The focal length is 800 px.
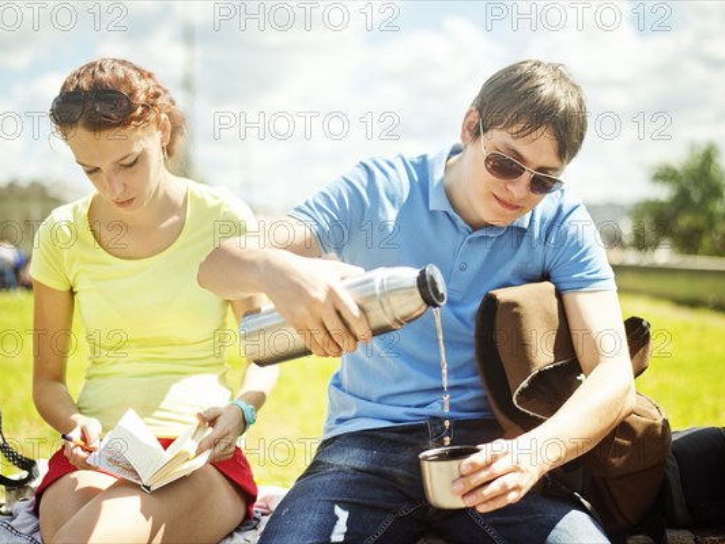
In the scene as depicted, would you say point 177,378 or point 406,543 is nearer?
point 406,543

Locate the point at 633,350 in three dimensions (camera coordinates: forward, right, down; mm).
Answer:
(2914, 983, 284)

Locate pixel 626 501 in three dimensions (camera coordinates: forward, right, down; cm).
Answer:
(288, 95, 82)

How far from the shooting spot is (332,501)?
2.62 m

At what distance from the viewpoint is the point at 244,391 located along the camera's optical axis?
10.4 ft

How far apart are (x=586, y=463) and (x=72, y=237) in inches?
88.2

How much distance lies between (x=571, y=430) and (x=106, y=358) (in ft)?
6.22

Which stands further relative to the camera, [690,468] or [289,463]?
[289,463]

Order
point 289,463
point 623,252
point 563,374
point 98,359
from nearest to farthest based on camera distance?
point 563,374
point 98,359
point 289,463
point 623,252

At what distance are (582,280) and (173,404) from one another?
1.62 m

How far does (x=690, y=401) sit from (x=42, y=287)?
22.3 feet

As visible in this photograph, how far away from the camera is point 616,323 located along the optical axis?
2.80m

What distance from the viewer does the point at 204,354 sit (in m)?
3.30

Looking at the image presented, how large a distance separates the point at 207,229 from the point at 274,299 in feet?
3.55

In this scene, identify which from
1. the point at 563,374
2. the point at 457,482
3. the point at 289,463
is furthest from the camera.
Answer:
the point at 289,463

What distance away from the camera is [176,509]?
2701 millimetres

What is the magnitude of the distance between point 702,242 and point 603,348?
53.0 m

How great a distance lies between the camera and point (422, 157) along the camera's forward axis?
127 inches

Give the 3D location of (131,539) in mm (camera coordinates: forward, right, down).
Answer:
(2546, -743, 859)

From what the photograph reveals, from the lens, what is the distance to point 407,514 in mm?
2673

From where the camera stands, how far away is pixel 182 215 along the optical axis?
338cm

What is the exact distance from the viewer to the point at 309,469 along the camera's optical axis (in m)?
2.86

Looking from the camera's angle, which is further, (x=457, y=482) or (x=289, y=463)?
(x=289, y=463)
